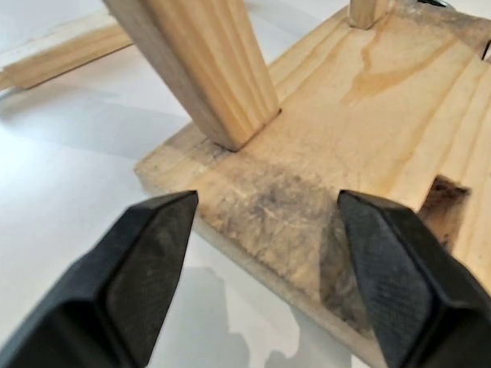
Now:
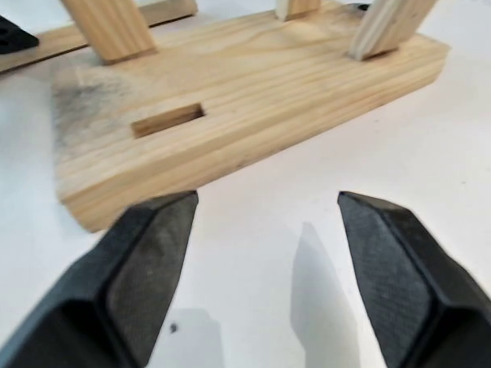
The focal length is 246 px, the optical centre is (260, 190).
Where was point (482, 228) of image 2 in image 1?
out of view
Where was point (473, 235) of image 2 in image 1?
out of view
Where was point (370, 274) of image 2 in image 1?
on the gripper
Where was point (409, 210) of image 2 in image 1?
on the gripper
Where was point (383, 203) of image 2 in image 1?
on the gripper
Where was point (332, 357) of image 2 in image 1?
out of view
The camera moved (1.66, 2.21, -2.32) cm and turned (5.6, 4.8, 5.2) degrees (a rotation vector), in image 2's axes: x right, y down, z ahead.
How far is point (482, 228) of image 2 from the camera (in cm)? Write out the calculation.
In image 1: out of view, so can't triangulate
Depth ≈ 12.0 cm
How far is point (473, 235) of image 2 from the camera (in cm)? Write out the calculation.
In image 1: out of view, so can't triangulate
Depth ≈ 11.7 cm
